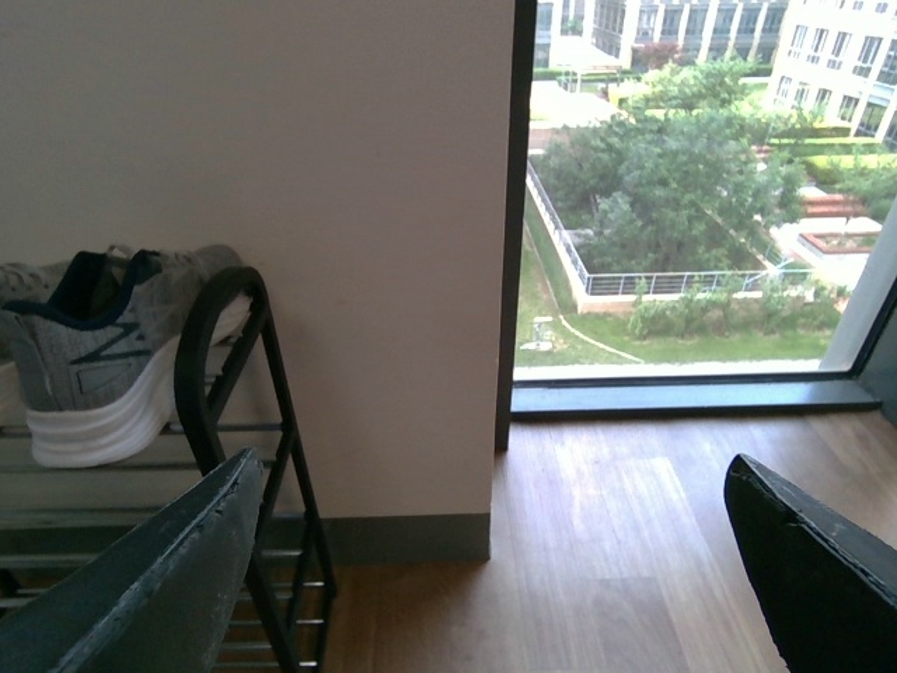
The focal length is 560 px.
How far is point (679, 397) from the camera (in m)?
1.171
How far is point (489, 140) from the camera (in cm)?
50.0
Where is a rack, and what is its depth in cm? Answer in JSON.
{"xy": [272, 603], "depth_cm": 52.3}
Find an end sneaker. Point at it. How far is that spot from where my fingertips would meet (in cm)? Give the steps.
Where the fingertips would meet: pixel (492, 468), depth ≈ 10.0 cm
End sneaker: pixel (94, 347), depth ≈ 35.8 cm
Forward = object depth - fingertip depth = 35.8 - 10.0 = 25.8 cm
Right of the fingertips ≈ -23.6 cm
Down from the fingertips ≈ -2.0 cm
Straight-line distance = sqrt(forward^2 + right^2 + down^2) = sqrt(25.8^2 + (-23.6)^2 + (-2.0)^2) = 35.0 cm
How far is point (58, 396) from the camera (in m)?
0.355
